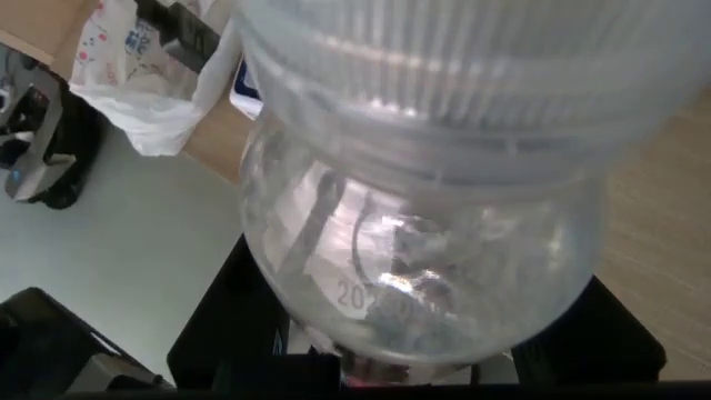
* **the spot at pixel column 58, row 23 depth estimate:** 0.755 meters.
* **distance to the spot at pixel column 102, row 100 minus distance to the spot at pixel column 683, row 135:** 0.192 meters.
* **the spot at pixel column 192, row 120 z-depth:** 0.506 meters.
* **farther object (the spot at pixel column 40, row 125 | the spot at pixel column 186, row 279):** The spot at pixel column 40, row 125.
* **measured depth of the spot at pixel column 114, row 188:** 1.720 meters.
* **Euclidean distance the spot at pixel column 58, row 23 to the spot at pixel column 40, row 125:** 1.274 meters.
